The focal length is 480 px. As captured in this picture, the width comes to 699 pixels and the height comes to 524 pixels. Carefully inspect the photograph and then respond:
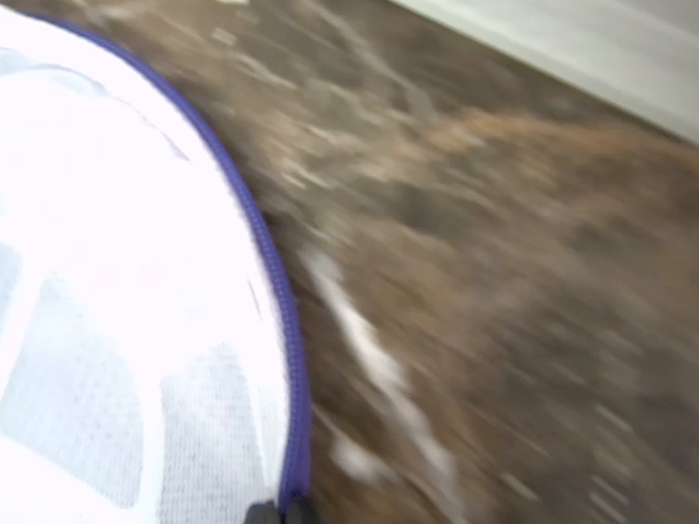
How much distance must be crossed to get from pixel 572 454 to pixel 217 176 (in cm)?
8.8

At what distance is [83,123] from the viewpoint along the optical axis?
0.102 meters

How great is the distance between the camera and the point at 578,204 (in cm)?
10.0

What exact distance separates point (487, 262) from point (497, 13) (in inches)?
1.66

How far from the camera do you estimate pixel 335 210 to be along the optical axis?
103mm

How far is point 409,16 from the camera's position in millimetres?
101

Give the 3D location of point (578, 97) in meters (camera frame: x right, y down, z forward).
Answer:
(0.042, -0.029, 0.099)

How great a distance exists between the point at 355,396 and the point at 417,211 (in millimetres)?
39

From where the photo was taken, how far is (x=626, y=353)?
10.0cm

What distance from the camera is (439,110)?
0.333 feet

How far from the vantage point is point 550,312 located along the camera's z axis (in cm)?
10.1

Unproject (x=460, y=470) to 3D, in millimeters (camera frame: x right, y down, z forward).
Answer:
(22, 39, 103)

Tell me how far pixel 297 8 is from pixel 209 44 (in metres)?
0.021

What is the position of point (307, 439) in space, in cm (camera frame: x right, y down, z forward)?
(-0.9, 3.3, 9.7)

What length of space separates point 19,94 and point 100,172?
0.028 metres

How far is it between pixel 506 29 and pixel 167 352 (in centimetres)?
8.9

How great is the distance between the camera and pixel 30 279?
0.103 metres

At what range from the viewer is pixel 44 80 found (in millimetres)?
103
